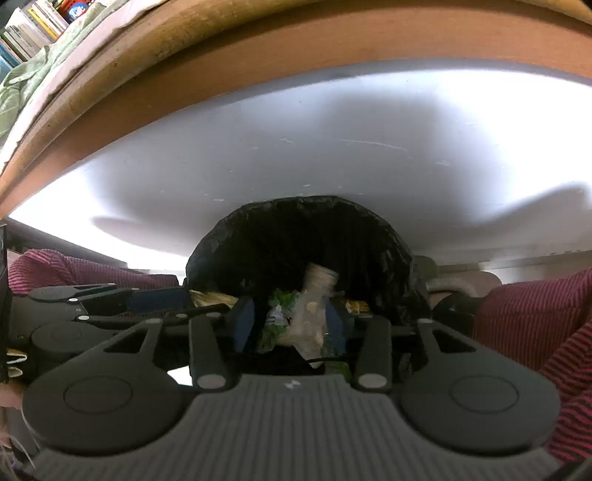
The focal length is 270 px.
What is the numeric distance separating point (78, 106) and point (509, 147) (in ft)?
1.060

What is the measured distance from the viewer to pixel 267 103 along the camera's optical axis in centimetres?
17.2

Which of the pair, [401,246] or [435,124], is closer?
[435,124]

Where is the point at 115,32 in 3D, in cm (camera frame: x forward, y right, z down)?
(8.1, -8.2, -9.4)

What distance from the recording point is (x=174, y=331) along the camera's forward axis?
0.271ft

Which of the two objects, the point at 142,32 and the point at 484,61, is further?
the point at 484,61

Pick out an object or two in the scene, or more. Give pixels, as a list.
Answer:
- clear plastic wrapper (311, 318)

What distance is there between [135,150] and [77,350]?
0.638 feet

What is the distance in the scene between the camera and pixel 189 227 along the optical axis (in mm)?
422

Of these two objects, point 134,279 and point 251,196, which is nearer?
point 251,196

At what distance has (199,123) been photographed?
0.629 ft

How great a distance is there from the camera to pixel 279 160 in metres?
0.240

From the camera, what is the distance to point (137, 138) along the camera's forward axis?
205 millimetres

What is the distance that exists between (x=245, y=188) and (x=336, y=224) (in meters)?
0.110

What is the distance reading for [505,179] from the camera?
222 millimetres

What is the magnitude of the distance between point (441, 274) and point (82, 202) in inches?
26.02

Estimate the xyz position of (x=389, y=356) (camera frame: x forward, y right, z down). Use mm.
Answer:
(67, 26, 33)

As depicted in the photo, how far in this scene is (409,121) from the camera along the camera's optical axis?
0.177 meters
